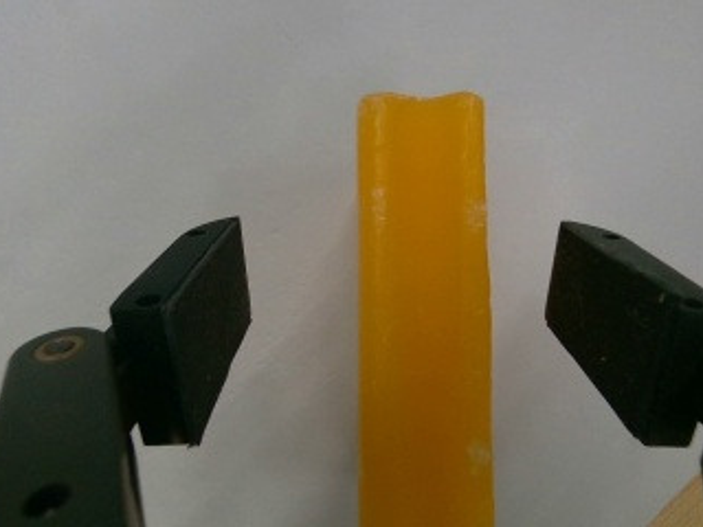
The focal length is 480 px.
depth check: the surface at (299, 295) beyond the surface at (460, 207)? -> Yes
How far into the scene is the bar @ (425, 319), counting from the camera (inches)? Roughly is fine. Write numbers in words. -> Four inches
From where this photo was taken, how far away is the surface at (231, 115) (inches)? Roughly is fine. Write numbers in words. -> Seven inches
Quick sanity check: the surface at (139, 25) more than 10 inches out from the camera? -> No
